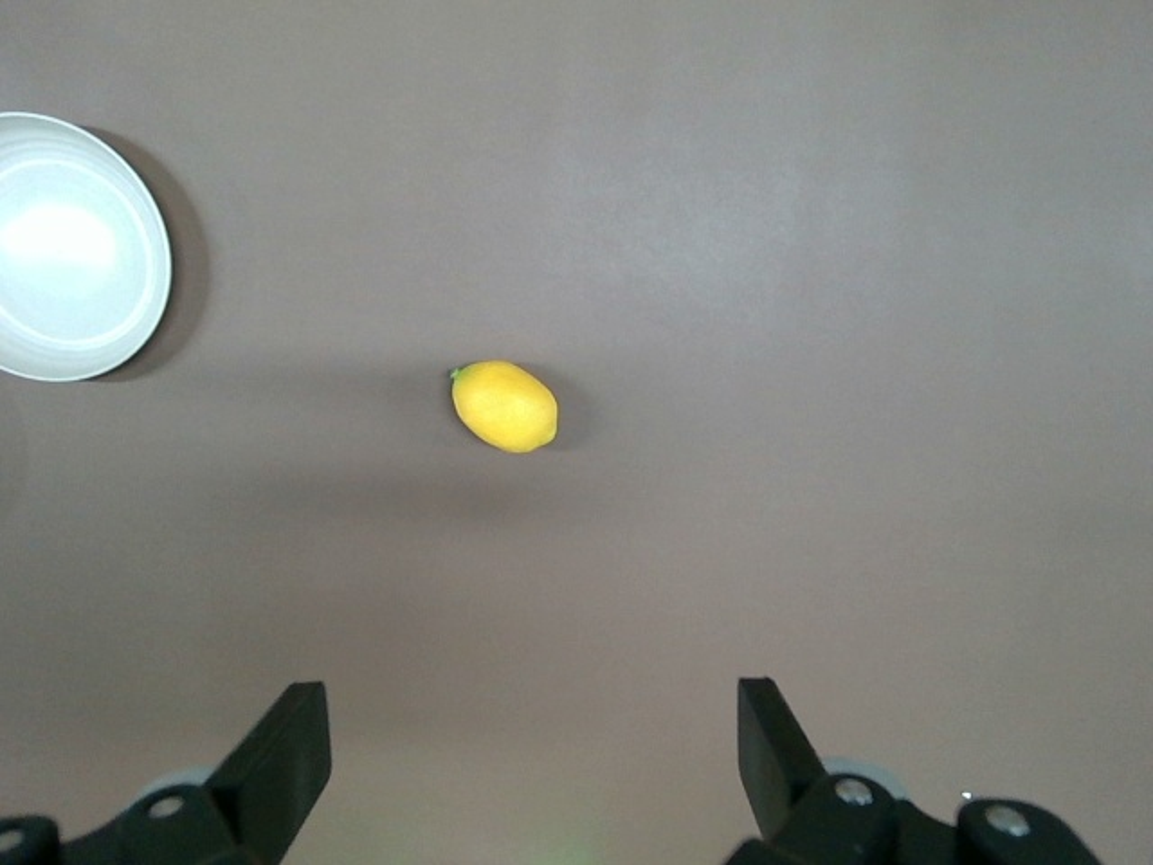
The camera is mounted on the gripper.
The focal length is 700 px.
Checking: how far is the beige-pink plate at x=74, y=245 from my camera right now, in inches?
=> 21.6 in
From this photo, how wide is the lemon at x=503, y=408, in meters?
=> 0.081 m
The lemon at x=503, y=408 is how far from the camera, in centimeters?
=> 52.4 cm
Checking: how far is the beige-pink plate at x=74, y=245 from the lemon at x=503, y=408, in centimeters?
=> 36.9 cm
